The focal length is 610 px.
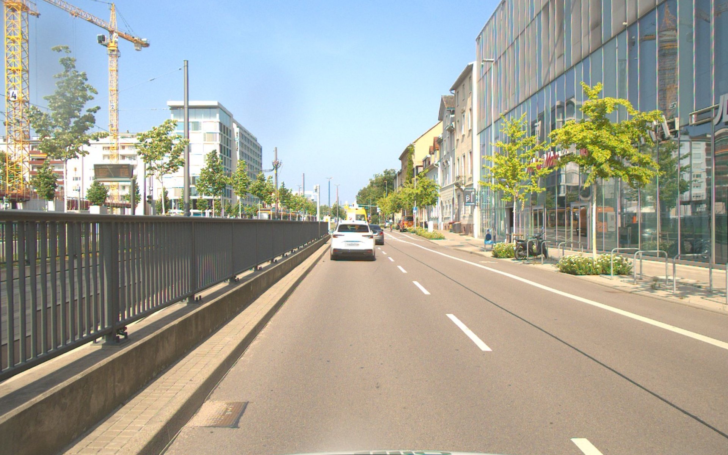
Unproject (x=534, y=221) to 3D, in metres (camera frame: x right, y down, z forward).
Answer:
(10.46, -0.14, 39.05)

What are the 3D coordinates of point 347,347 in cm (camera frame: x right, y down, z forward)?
(-28, 144, 752)

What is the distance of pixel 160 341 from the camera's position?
539 cm

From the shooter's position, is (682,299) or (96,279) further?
(682,299)

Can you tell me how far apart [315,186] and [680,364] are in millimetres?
30461

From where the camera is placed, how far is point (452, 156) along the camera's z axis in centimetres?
6979

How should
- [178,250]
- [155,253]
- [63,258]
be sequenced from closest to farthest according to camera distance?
[63,258], [155,253], [178,250]

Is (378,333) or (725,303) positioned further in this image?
(725,303)

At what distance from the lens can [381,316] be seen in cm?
1002

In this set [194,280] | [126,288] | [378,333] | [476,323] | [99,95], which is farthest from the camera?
[99,95]

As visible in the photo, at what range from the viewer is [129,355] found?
15.4 ft

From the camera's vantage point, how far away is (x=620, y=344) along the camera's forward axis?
7.82m

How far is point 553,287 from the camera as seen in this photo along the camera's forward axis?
15.4 meters

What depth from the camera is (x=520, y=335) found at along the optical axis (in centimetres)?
842

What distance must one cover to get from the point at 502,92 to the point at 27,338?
45980mm

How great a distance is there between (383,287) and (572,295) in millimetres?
4259

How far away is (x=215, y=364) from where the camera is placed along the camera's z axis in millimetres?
5941

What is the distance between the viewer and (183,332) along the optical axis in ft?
20.1

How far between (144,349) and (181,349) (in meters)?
1.15

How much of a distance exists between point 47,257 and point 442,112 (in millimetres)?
74120

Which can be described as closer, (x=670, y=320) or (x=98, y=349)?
(x=98, y=349)

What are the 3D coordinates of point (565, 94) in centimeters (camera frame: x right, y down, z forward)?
(1056, -664, 3301)

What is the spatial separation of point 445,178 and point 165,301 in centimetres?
7070
